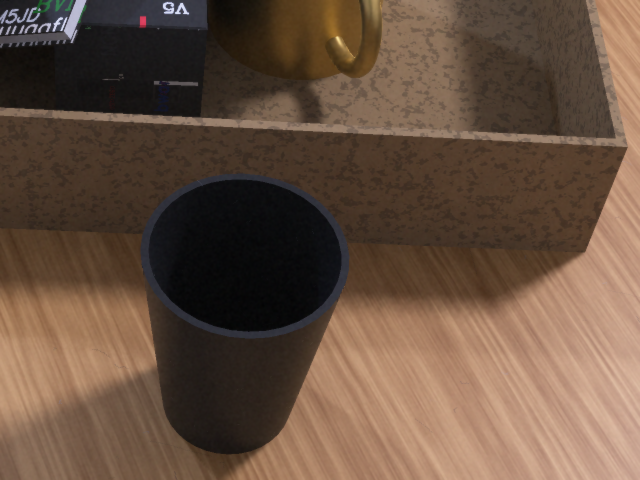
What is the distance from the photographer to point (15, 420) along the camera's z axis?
632 mm

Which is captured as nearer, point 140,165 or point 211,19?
point 140,165

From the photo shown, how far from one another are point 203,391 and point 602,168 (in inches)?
8.38

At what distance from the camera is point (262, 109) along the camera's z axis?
2.479 ft

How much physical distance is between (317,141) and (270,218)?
6.2 cm

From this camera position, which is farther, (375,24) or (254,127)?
(375,24)

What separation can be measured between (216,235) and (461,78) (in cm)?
22.2

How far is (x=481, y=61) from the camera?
0.80m

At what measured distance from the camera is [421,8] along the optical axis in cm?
81.6

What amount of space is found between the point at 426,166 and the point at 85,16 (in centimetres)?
16.4

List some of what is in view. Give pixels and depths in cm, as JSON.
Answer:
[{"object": "cup", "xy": [238, 283], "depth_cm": 63.6}]

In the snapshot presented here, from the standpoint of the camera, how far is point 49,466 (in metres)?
0.62

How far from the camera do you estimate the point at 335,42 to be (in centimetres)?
75.2

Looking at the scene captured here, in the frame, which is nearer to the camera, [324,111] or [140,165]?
[140,165]

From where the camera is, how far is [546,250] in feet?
2.37

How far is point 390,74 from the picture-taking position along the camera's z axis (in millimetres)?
781

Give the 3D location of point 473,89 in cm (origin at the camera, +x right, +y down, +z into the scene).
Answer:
(7.9, -7.7, 78.2)

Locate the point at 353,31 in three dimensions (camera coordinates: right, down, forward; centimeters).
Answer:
(1.7, -10.4, 75.8)
